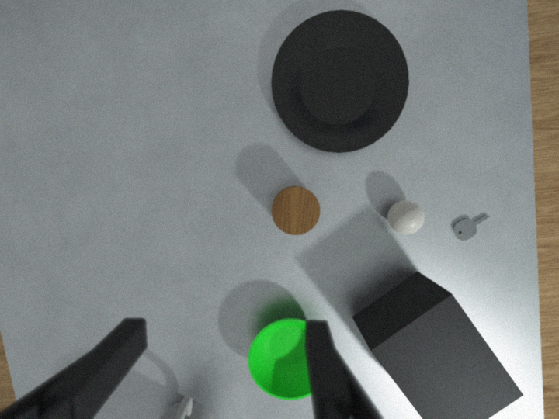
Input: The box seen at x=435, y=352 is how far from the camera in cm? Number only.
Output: 31.5
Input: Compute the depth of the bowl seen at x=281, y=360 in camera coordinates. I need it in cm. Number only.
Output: 39.2
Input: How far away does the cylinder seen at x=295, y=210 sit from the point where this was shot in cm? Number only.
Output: 33.6
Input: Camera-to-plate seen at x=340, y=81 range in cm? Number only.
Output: 35.8
